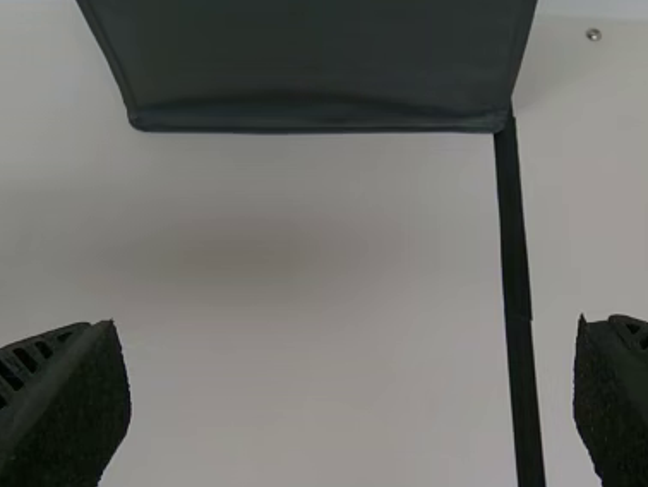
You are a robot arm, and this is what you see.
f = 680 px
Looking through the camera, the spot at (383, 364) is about 44.8 cm away.
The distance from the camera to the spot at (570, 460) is 40.8 cm.
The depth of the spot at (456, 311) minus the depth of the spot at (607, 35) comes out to -12.1 cm.
